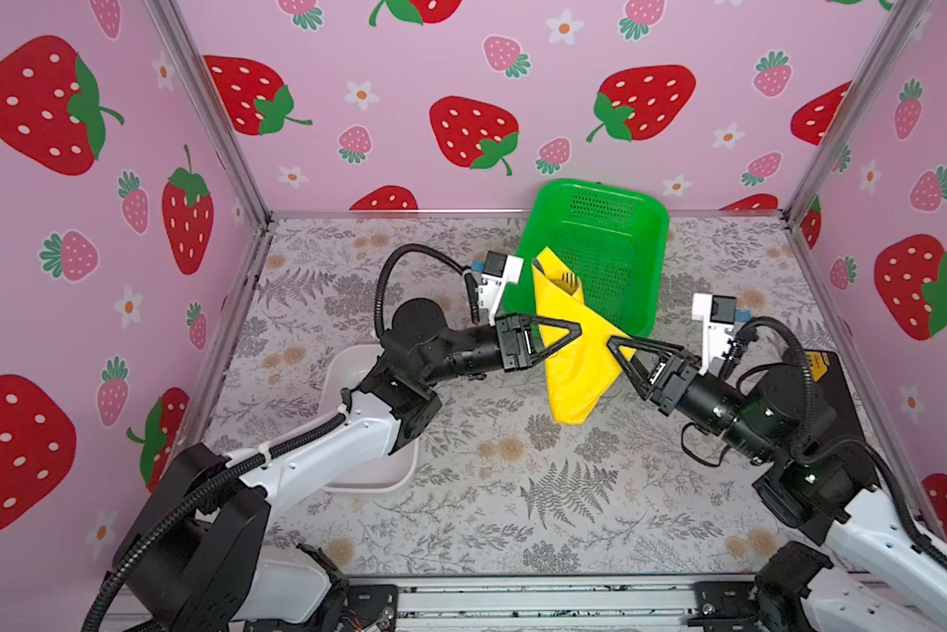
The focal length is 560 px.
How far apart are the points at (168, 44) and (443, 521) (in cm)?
89.1
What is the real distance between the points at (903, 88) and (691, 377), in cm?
73.0
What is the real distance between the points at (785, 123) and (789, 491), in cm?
80.7
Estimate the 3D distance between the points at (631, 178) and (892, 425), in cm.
66.0
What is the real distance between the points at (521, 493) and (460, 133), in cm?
67.8
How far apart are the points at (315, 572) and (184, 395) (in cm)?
52.6
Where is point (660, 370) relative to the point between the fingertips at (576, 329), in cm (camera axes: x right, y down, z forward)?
8.5, 4.0, -6.2
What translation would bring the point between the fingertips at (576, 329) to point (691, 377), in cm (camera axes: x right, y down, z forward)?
11.0, 4.2, -8.9
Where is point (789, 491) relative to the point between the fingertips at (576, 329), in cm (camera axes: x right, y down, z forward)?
19.2, 14.6, -13.2
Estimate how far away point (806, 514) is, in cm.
55.1
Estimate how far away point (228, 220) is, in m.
1.181
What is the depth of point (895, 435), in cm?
96.9
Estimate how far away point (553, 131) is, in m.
1.122
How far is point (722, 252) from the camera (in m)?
1.181
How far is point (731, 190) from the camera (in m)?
1.239
